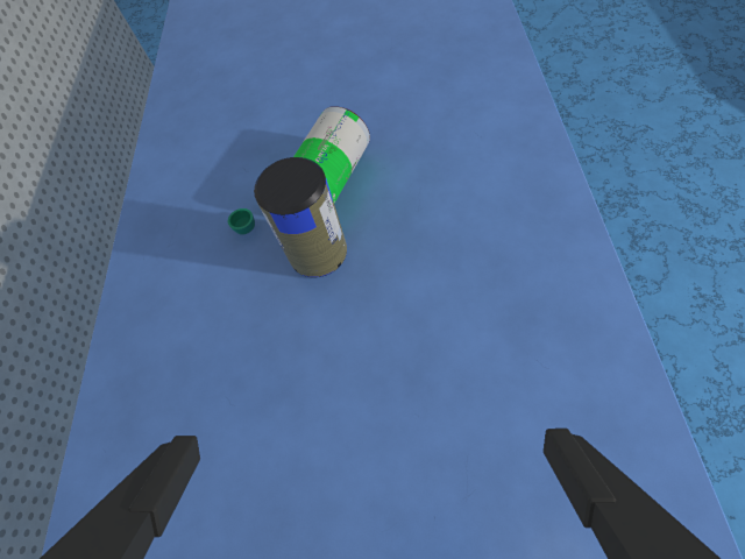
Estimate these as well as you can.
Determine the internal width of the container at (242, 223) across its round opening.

Around 25 mm

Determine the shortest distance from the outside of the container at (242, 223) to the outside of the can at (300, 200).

Around 56 mm

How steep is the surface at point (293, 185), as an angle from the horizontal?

Around 0 degrees

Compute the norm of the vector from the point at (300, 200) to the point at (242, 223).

Around 177 mm

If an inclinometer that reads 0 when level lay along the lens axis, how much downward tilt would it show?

Around 61 degrees

